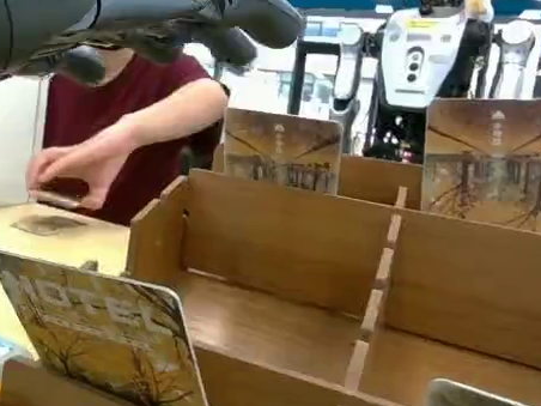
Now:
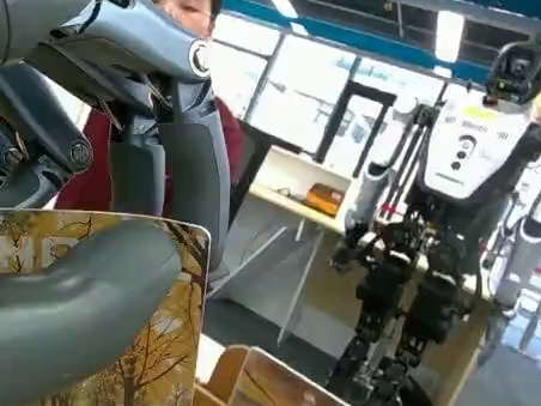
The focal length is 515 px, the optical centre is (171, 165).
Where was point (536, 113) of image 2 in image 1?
[470, 9]
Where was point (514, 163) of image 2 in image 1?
[463, 60]
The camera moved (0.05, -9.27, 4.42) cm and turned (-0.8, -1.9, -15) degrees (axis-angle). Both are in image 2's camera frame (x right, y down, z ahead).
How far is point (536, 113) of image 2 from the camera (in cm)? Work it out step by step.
Same point in image 1: (470, 9)
Lens distortion: too large to triangulate
Depth ≈ 158.7 cm
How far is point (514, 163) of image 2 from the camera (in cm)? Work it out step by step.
Same point in image 1: (463, 60)
Lens distortion: small
With the camera's turn undone = (463, 60) rotated by (0.8, 1.9, 15) degrees = (505, 134)
Shift in y = 134 - 163 = -29 px
Pixels from centre = 134 - 165 = -31 px
Depth = (focal length · move down - pixels from centre · move ahead) / shift = (515 · (-9.27) - (-31) · 4.42) / (-29) = (-4774.05 - (-137.02)) / (-29) = -4637.03 / (-29) = 159.9 cm
